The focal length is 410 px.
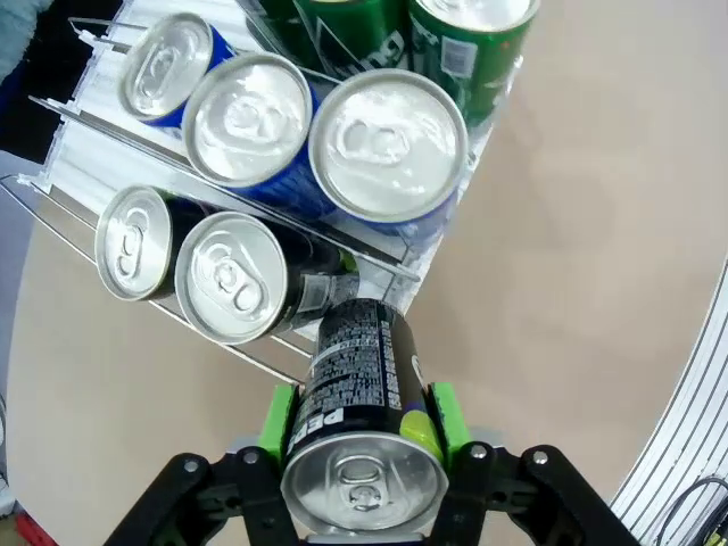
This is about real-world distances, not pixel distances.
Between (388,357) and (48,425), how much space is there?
0.427m

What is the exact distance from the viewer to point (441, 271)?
269 millimetres

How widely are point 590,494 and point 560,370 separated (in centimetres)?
19.5

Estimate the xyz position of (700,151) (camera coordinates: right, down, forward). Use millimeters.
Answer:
(264, -98, 236)

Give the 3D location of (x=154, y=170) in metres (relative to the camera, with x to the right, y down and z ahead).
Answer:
(-0.171, -0.085, 0.292)

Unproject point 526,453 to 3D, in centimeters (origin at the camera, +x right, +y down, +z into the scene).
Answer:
(4.4, 4.9, 10.0)

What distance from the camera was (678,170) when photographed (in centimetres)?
24.0

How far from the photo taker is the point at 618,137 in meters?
0.247

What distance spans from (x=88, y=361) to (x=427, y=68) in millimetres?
366

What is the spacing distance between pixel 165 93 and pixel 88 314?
265mm

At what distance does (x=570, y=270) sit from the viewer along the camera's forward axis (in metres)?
0.256

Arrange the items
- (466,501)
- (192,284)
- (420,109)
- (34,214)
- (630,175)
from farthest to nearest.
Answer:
1. (34,214)
2. (630,175)
3. (192,284)
4. (420,109)
5. (466,501)

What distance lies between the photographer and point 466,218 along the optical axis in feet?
0.870

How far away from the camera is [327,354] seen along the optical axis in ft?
0.490

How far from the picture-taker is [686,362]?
24.2 centimetres

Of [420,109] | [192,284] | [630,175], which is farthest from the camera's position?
[630,175]

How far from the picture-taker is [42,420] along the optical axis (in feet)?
1.089

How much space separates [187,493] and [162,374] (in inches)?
9.80

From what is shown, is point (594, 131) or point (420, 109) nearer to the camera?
point (420, 109)

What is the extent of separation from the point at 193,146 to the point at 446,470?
140 mm

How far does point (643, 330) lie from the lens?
0.816 ft

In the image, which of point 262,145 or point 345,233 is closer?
point 262,145

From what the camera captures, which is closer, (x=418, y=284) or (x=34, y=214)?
(x=418, y=284)
